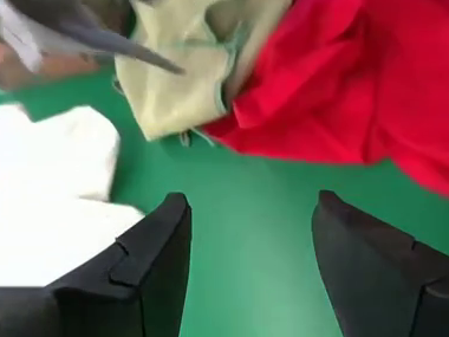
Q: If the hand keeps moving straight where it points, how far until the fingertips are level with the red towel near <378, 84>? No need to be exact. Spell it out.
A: two hundred two millimetres
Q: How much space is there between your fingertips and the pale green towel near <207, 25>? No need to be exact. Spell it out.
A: two hundred ninety millimetres
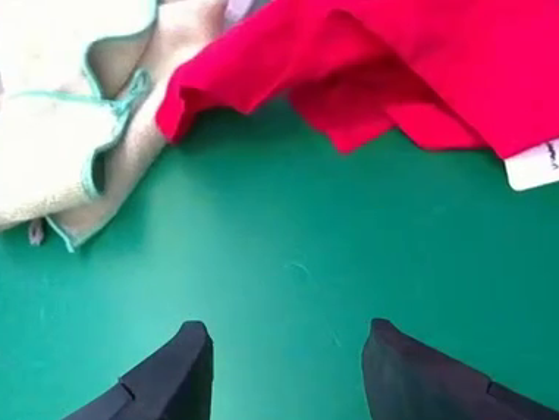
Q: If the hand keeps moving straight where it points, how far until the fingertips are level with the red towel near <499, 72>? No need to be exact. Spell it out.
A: one hundred seventy-eight millimetres
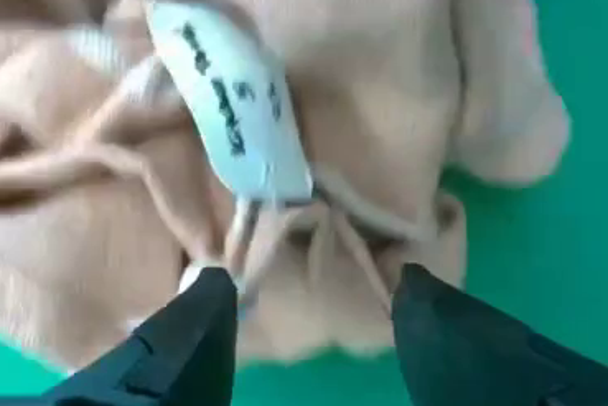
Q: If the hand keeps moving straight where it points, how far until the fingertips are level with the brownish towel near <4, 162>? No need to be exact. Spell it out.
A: forty-four millimetres
